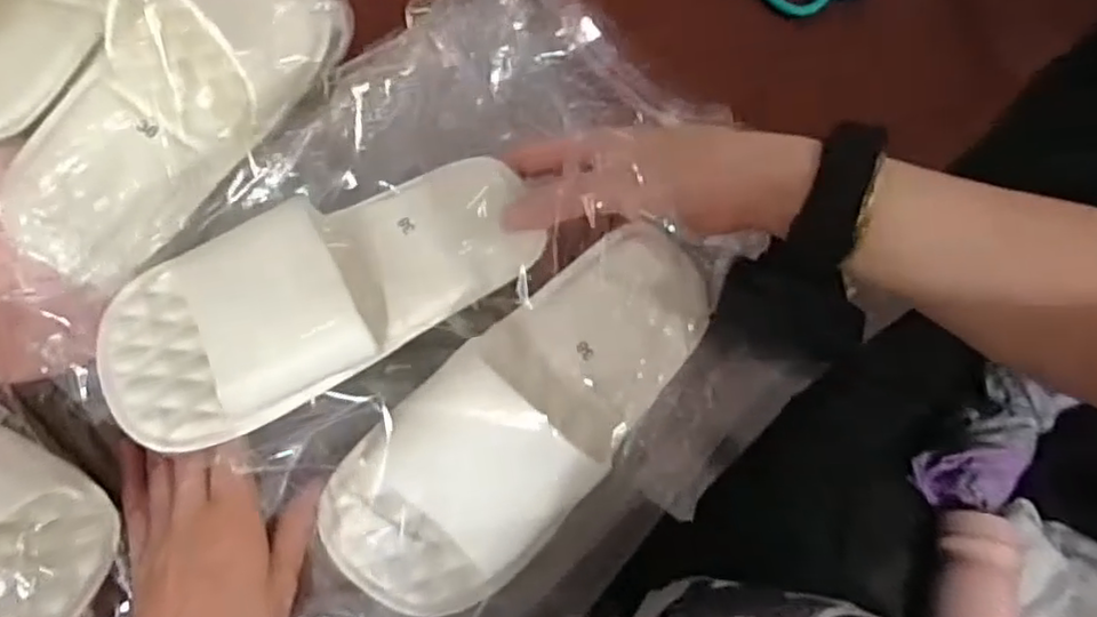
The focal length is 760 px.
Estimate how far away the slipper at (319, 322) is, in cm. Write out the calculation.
Edge pixels: (103, 396), (520, 187)
Actual span across the view ≈ 23.1 cm
Span in pixels = √((520 − 103)² + (396 − 187)²) = 466 px
Distance = focal length × actual span ÷ span in pixels = 760 × 23.1 ÷ 466 = 37.7 cm
